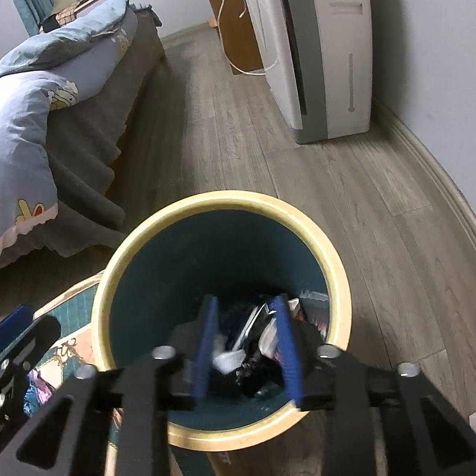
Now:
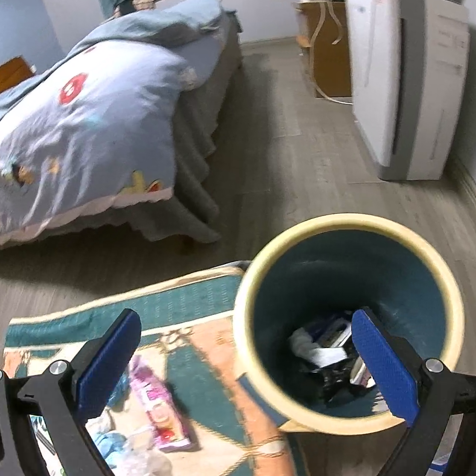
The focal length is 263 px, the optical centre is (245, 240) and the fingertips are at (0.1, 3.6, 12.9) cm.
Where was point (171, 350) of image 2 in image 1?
[64, 362]
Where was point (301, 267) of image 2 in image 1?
[170, 261]
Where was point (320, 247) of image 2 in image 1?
[184, 235]
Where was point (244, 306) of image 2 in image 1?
[98, 313]
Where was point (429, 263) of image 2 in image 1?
[301, 233]
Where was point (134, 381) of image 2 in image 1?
[40, 393]
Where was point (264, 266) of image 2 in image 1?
[116, 269]
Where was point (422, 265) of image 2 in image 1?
[295, 236]
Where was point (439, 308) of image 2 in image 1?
[323, 281]
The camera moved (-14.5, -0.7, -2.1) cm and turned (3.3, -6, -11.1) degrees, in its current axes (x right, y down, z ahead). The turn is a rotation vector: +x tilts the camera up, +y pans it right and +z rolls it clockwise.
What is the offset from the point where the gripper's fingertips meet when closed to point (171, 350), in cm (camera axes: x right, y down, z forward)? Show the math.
Same point in image 1: (64, 362)
Lens distortion: too large to triangulate
Depth ≈ 29.3 cm
Right of the camera ≈ -9.1 cm
Down from the camera ≈ 13.5 cm
Offset = (right, down, depth) - fingertips = (-9.1, 13.5, 29.3) - (0.1, 3.6, 12.9) = (-9.2, 9.9, 16.4) cm
Between the fingers? no
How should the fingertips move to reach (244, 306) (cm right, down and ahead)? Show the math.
Same point in image 1: (98, 313)
Lens distortion: too large to triangulate
Depth ≈ 27.7 cm
Right of the camera = (x - centre x) * depth / focal length = (244 - 245) * 27.7 / 263 = -0.1 cm
Down from the camera = (y - centre y) * depth / focal length = (306 - 240) * 27.7 / 263 = 7.0 cm
Offset = (right, down, depth) - fingertips = (-0.1, 7.0, 27.7) - (0.1, 3.6, 12.9) = (-0.2, 3.4, 14.8) cm
Between the fingers? no
